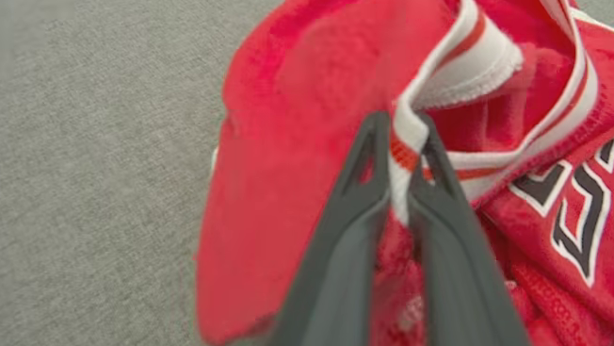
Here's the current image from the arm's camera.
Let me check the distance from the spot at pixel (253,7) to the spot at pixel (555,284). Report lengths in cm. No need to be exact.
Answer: about 21 cm
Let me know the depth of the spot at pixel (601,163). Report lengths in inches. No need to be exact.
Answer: about 6 in
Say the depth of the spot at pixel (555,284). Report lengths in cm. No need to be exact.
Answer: about 14 cm
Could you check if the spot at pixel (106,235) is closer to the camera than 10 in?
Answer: yes
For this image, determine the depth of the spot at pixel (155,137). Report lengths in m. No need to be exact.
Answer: about 0.20 m
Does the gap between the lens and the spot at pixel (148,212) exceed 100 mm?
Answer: yes
